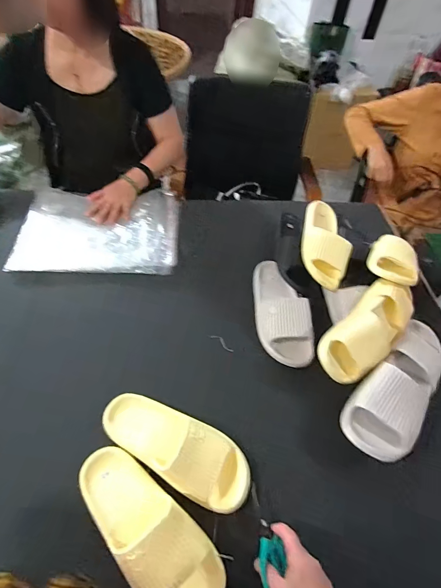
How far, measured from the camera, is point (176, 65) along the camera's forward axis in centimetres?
232.6

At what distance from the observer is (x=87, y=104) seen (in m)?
1.025

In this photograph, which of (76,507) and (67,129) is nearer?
(76,507)

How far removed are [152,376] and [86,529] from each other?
0.822 ft

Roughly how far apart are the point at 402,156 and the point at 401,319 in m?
0.877

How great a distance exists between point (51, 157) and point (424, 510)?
53.59 inches

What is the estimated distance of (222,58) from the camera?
2.142 metres

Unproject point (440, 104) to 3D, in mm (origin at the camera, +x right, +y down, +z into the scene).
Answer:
(760, -656, 1108)

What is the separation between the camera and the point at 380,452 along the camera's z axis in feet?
1.686

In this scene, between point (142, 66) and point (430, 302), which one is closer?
point (430, 302)

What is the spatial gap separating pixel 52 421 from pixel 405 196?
1.399 m

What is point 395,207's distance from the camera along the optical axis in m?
1.320

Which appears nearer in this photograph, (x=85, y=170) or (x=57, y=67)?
(x=57, y=67)

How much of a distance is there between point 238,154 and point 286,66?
1.209 m

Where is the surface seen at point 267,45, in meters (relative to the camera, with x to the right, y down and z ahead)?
(0.302, -1.604, 2.069)

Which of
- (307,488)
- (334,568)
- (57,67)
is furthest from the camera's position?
(57,67)

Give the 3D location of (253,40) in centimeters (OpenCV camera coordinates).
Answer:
(21.3, -162.7, 205.8)

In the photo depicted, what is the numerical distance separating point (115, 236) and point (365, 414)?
71.0 cm

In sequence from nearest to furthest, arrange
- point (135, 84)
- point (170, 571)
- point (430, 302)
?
point (170, 571), point (430, 302), point (135, 84)

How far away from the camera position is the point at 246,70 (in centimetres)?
217.3

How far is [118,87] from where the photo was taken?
108.1cm

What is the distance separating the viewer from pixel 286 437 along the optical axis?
616 millimetres

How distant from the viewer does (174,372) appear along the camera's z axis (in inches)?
24.74
